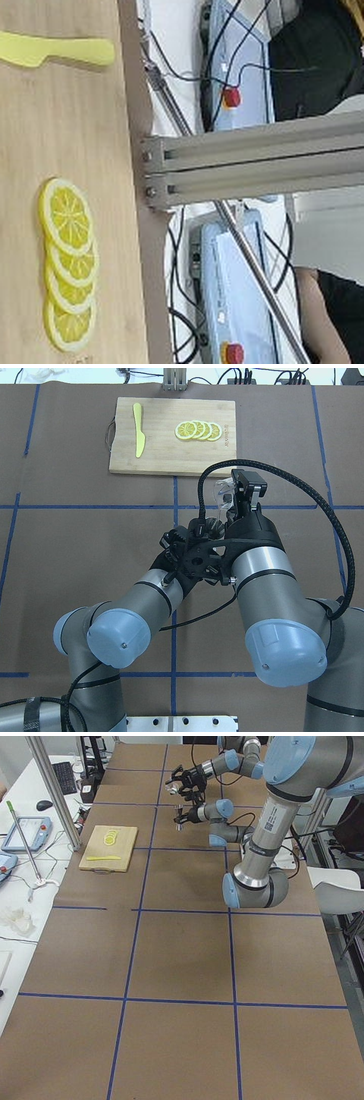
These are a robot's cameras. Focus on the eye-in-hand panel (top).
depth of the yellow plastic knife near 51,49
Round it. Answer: about 22 inches
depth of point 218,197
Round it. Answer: about 26 inches
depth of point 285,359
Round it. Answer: about 47 inches
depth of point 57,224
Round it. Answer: about 21 inches
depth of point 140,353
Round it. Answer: about 25 inches
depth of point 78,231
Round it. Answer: about 22 inches
